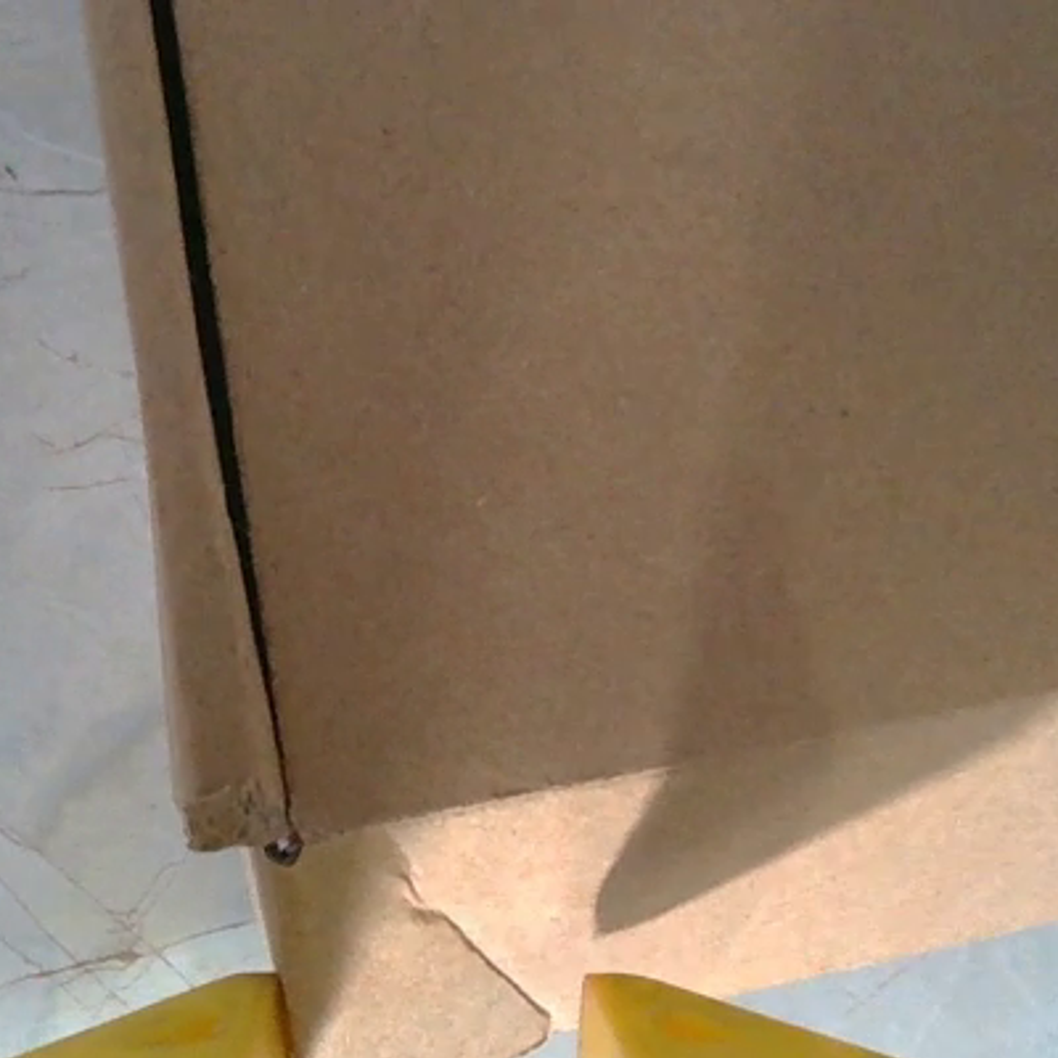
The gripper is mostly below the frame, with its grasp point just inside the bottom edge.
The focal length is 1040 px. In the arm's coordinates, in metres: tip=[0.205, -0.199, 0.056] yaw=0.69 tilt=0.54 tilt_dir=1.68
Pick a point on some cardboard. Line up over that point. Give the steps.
Cardboard: pixel (694, 416)
Where the gripper would land: (438, 1031)
Gap right in the picture ≈ 0.013 m
Gap up in the picture ≈ 0.052 m
Picture right, in the arm's axes = (cos(yaw), sin(yaw)) = (cos(0.69), sin(0.69)) = (0.771, 0.637)
Picture up, in the arm's axes = (-sin(yaw), cos(yaw)) = (-0.637, 0.771)
Move = gap right × picture right + gap up × picture up = 0.013 × (0.771, 0.637) + 0.052 × (-0.637, 0.771) = (-0.023, 0.048) m
Goal = tip + move = (0.205, -0.199) + (-0.023, 0.048) = (0.182, -0.151) m
Distance to move = √((-0.023)² + 0.048²) = 0.053 m
Already lined up (within 0.02 m)? 0.053 ≥ 0.02, so no
